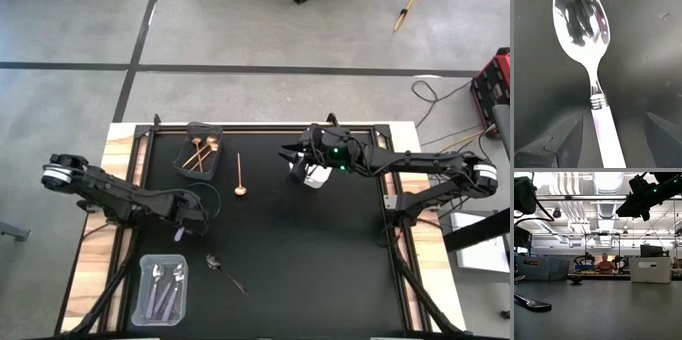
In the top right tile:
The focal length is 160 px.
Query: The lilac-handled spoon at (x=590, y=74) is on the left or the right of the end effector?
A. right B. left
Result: B
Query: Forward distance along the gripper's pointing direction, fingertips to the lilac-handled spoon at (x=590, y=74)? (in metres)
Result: 0.012 metres
